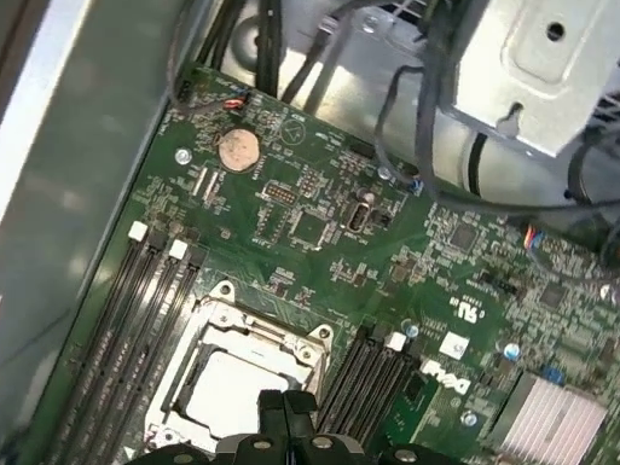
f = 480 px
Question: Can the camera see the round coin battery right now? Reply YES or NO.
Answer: YES.

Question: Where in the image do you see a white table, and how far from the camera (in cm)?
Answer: White table not found.

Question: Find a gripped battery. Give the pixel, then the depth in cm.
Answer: Not in the image.

